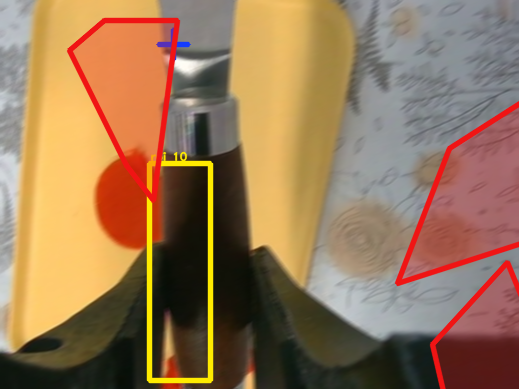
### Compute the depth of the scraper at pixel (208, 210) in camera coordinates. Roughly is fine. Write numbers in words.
twelve centimetres

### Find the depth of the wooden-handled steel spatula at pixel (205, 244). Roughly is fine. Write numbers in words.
twelve centimetres

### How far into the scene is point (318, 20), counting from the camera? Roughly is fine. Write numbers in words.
twenty-seven centimetres

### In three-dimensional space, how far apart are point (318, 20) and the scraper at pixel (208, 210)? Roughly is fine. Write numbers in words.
nineteen centimetres

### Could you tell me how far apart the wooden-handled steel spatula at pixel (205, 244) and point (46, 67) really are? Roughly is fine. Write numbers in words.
twenty-seven centimetres

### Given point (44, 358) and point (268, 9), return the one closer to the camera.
point (44, 358)

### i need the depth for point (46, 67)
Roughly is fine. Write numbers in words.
thirty-four centimetres

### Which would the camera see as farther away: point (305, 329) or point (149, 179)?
point (149, 179)

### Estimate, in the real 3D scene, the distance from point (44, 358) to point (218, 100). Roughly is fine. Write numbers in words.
eight centimetres

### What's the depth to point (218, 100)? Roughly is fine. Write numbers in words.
eleven centimetres

